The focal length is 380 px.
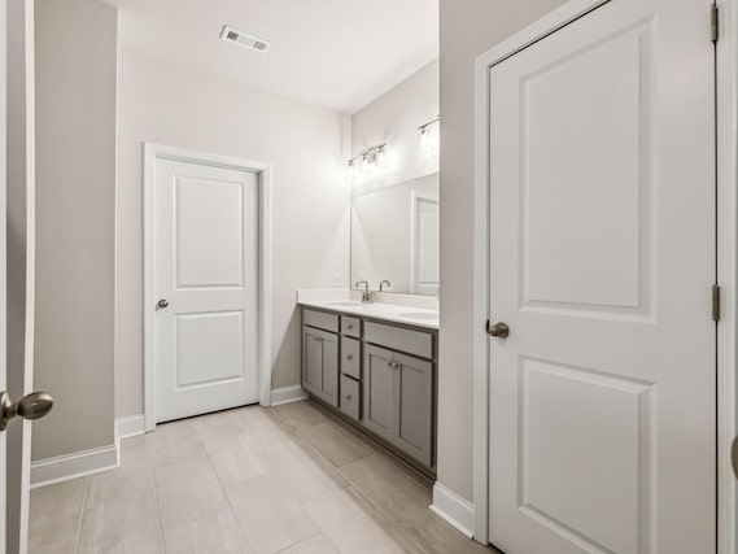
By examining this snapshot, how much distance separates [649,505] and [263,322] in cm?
272

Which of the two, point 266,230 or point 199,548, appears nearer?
point 199,548

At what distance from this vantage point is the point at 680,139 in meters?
1.04

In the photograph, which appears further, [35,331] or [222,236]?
[222,236]

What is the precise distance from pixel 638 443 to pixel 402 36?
2579 mm

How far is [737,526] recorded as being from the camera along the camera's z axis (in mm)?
415

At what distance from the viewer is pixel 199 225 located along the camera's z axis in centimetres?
296

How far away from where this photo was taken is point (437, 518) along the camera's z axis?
1747mm

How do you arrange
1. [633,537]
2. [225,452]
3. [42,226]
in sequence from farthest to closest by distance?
[225,452] > [42,226] > [633,537]

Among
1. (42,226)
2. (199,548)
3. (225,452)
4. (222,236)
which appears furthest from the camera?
(222,236)

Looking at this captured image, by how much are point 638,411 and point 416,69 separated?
8.84ft

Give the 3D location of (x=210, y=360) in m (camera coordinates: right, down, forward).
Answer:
(-1.28, 0.67, 3.02)

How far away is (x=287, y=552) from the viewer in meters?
1.53

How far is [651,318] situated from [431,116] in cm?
214

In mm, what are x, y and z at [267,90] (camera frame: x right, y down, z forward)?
(-865, -1594, 3199)

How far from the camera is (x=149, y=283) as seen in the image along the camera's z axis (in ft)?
8.84

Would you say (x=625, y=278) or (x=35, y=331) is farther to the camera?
(x=35, y=331)

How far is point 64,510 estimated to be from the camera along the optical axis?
1.79m

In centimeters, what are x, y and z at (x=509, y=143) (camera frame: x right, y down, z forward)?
(54, -52, 147)

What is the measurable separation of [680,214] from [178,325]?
3014mm

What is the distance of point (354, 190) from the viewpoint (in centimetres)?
362

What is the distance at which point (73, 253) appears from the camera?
6.87ft

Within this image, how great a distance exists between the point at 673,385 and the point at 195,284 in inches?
115
